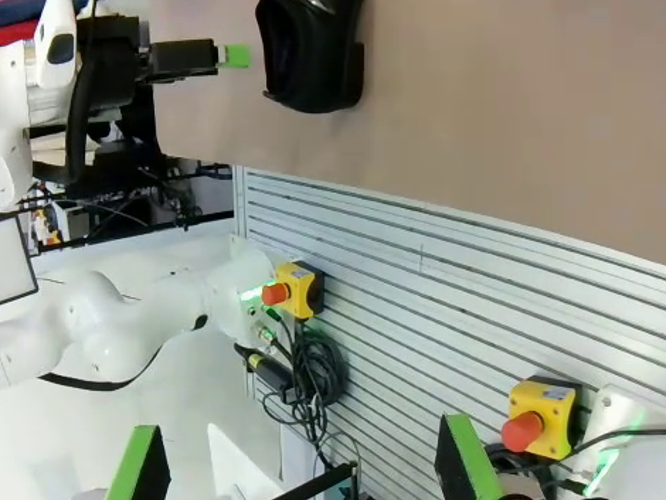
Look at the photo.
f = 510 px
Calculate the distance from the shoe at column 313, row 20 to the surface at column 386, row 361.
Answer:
54.1 centimeters
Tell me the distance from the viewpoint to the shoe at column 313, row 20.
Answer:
47.1 centimeters
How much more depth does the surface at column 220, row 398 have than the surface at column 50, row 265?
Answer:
25.3 centimeters
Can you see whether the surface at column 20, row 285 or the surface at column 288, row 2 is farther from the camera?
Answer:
the surface at column 20, row 285
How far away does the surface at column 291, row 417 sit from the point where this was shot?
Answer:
105.6 centimeters
